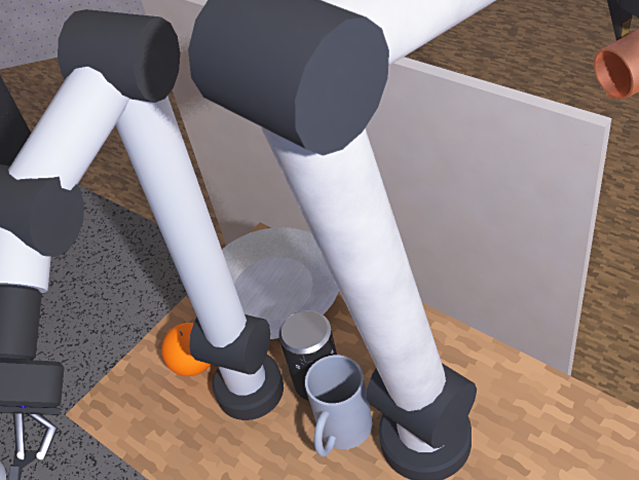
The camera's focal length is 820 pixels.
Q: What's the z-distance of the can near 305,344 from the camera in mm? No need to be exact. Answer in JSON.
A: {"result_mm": 997}
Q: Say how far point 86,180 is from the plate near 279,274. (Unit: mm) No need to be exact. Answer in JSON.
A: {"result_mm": 1783}
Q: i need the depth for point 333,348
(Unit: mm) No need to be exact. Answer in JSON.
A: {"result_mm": 1028}
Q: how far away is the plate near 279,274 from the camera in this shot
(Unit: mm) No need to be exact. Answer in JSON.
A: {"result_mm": 1235}
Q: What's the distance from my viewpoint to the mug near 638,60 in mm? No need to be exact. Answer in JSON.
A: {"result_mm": 958}
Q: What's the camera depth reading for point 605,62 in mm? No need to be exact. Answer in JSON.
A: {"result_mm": 1015}
